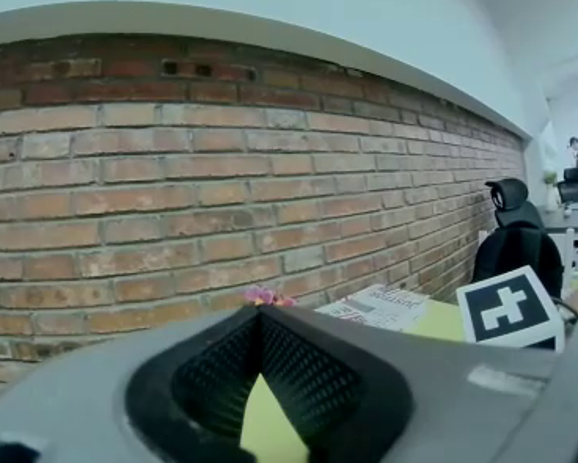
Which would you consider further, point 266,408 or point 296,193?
point 296,193

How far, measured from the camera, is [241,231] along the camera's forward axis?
1.643 feet

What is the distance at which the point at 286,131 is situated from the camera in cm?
54.7

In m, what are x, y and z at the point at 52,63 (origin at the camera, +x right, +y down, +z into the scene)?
(-0.482, -0.338, 0.263)

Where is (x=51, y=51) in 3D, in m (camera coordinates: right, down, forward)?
(-0.494, -0.371, 0.254)

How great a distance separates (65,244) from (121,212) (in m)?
0.128

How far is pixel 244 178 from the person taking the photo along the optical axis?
0.499 m

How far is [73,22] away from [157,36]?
0.628 ft

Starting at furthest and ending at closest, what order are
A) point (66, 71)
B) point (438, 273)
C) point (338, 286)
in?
point (438, 273)
point (338, 286)
point (66, 71)

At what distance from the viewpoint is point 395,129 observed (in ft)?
2.492

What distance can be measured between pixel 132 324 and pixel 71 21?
2.010ft

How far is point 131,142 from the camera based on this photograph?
14.78 inches

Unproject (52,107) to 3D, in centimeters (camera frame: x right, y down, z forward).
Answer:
(-46.0, -23.2, 28.4)

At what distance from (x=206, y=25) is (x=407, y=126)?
75.4cm

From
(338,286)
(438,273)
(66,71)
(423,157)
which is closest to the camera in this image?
(66,71)

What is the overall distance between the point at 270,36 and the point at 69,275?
0.663 metres

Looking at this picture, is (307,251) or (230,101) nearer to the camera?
(230,101)

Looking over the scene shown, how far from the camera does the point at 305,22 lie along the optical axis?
404 millimetres

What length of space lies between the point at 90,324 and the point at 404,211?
91.4 centimetres

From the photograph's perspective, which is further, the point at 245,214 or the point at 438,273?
the point at 438,273

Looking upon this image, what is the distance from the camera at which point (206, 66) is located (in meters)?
0.435

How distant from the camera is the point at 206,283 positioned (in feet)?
1.538

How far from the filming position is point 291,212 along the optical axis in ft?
1.842
